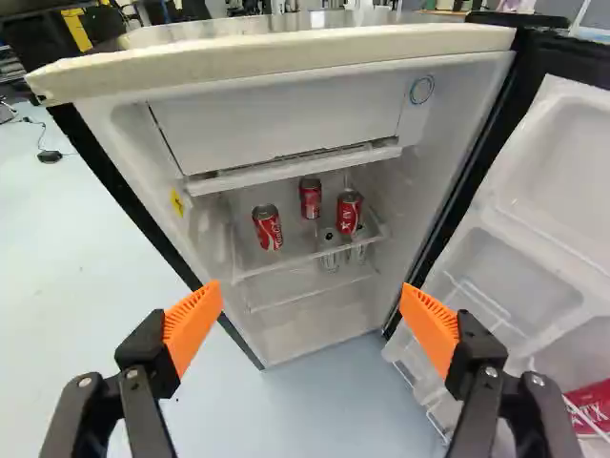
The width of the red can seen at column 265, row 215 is 52 millimetres.
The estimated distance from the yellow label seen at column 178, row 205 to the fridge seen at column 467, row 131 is 404 millimetres.
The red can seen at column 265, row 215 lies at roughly 489 millimetres from the camera.
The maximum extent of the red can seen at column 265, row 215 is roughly 108 millimetres.
